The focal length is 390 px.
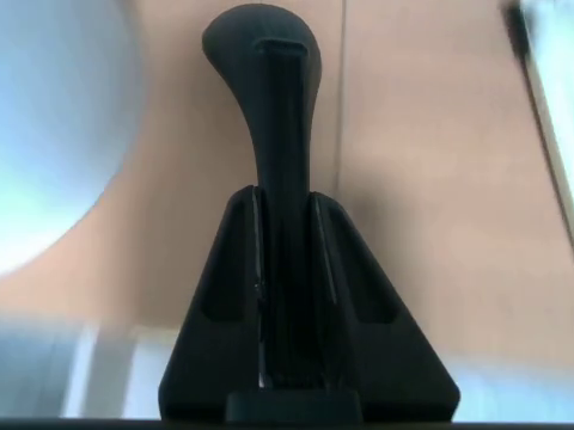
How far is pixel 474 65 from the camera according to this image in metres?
0.21

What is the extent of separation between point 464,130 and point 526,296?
3.22 inches

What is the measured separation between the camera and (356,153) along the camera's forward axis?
19.1cm

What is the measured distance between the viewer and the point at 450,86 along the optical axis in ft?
0.67

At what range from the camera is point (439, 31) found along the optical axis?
21.2 cm

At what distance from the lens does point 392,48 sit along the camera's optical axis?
20.7cm

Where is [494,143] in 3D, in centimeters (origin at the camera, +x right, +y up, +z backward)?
(10.0, 3.5, -19.7)

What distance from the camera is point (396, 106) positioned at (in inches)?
7.88

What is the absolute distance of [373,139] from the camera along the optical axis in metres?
0.20

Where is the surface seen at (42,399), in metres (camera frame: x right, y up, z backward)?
(-0.564, -0.427, -0.856)

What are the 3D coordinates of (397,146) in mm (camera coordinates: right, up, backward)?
(53, 33, -194)

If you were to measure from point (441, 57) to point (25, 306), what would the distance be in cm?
23.5

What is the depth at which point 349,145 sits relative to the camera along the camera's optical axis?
0.19m

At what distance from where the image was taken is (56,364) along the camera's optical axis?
0.87 meters
